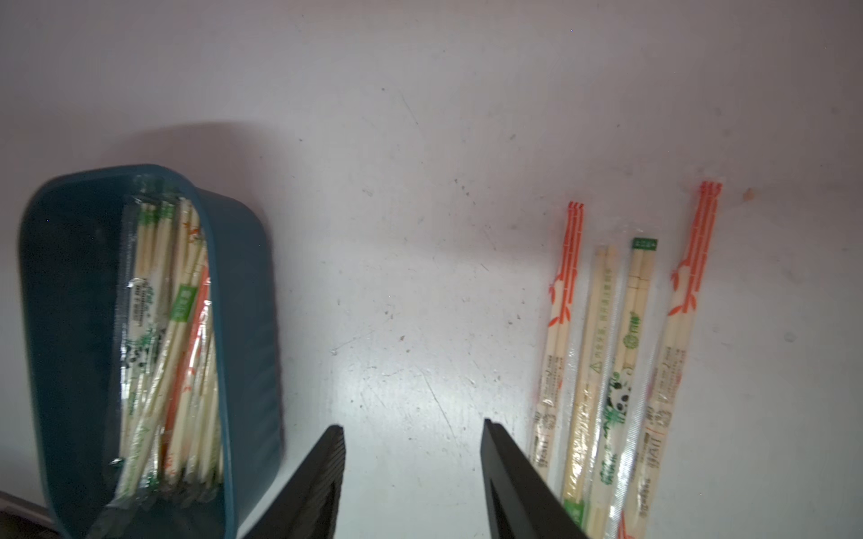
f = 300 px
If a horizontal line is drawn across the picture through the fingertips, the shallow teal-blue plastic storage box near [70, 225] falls above it.
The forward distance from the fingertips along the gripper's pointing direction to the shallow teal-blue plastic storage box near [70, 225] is 14.8 centimeters.
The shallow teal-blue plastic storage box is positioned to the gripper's left.
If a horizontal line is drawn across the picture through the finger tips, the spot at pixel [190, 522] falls below it.
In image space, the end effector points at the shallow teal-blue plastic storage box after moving up.
